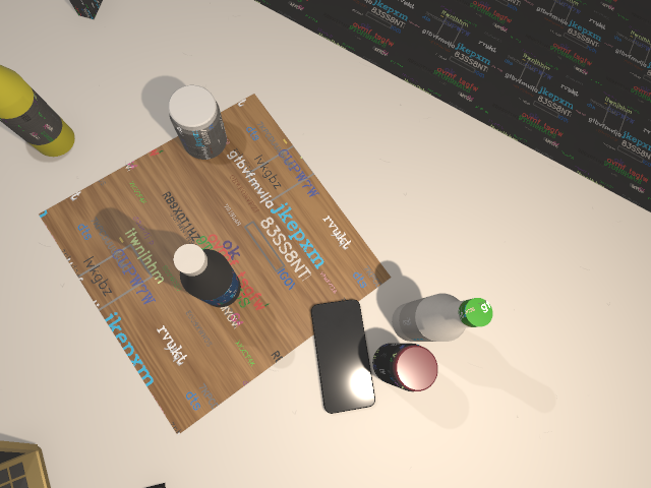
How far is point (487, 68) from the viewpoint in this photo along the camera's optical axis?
1.704 m

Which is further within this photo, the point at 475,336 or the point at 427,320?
the point at 475,336

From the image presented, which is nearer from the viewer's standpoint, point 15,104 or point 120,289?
point 15,104

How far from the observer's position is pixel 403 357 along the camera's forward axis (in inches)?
20.25

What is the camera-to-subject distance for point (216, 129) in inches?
23.86

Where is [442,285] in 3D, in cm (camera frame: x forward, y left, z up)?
(67.2, -19.1, -6.7)

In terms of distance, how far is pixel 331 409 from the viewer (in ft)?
1.971

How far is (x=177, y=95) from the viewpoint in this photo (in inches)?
22.79

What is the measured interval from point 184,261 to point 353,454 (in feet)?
1.280

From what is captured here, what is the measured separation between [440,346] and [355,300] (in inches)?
6.04

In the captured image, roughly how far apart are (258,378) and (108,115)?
488 millimetres

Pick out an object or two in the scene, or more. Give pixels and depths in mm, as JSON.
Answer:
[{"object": "jar", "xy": [405, 366], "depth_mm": 512}, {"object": "bottle", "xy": [206, 276], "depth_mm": 446}]

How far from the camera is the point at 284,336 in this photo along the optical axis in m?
0.625

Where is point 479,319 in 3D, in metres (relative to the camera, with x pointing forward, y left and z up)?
(0.426, -0.159, -0.078)

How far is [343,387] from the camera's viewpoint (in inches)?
23.99

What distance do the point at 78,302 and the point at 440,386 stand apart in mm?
556

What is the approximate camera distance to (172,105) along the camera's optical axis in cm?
57.5

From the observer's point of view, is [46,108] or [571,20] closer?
[46,108]
